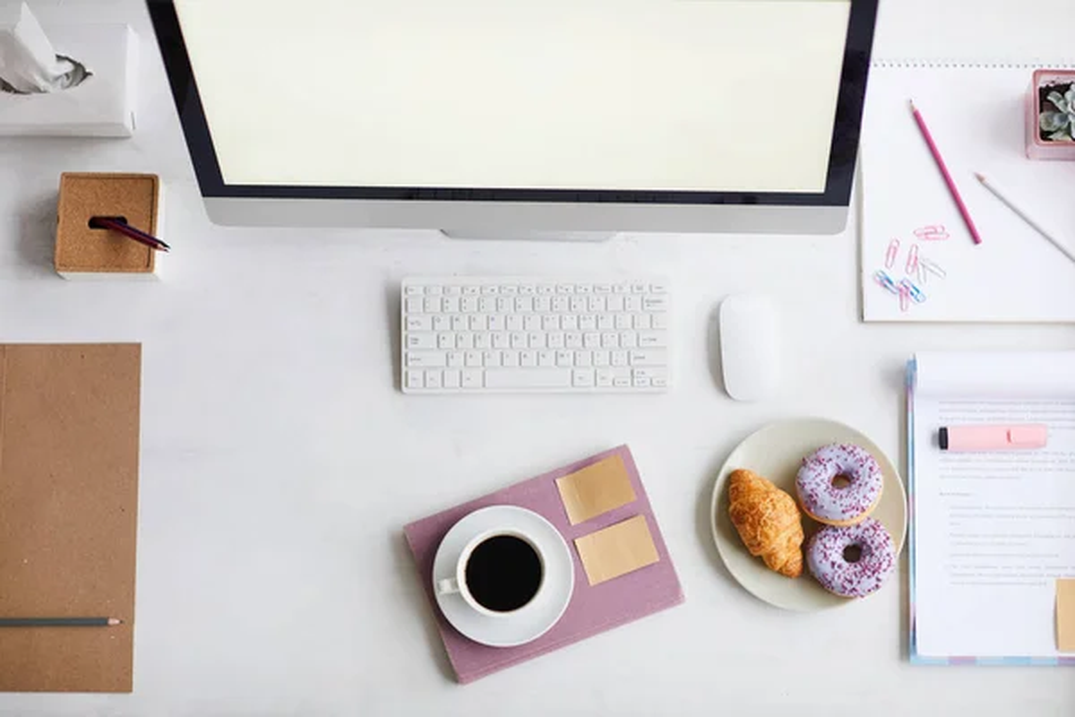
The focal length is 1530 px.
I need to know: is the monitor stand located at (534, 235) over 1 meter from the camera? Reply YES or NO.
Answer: YES
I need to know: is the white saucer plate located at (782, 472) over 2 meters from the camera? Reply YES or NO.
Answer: NO
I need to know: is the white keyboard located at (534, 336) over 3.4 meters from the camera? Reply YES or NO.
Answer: NO
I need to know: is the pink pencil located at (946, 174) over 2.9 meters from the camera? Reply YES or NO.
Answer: NO
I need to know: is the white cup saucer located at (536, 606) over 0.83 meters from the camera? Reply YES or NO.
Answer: YES
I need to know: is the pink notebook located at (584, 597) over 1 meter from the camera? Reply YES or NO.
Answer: YES
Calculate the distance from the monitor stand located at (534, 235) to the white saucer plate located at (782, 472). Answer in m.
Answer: About 0.36 meters
